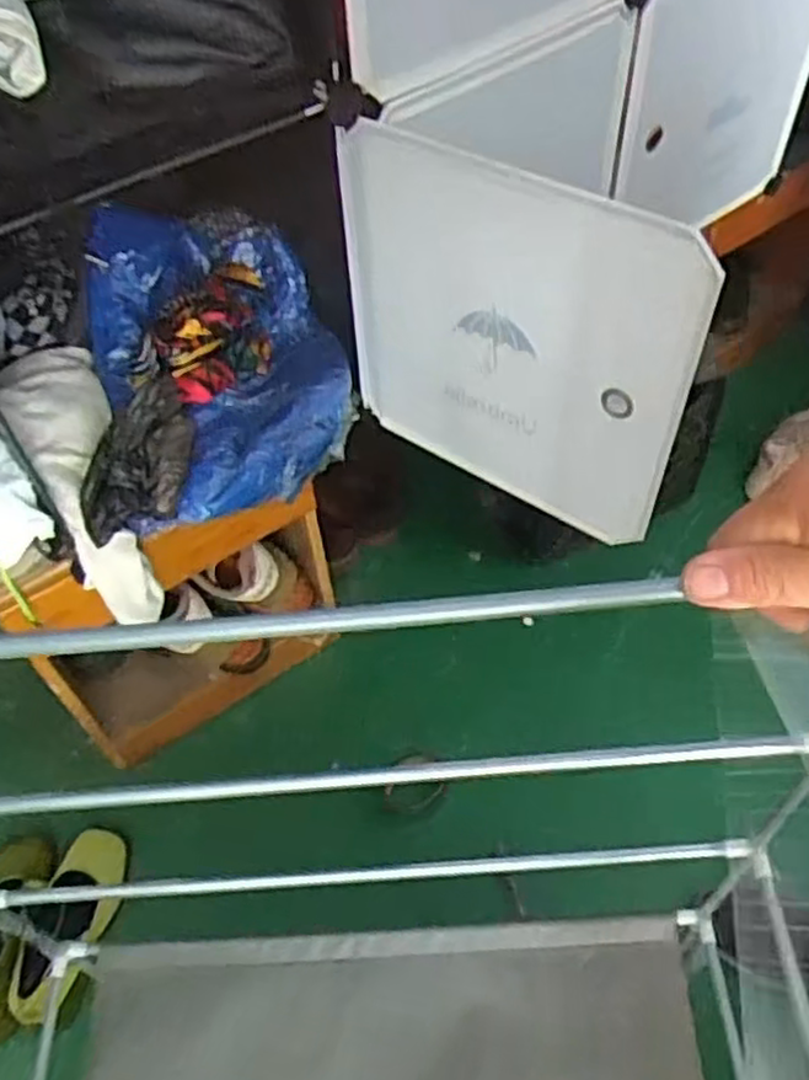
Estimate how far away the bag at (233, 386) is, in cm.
92.6
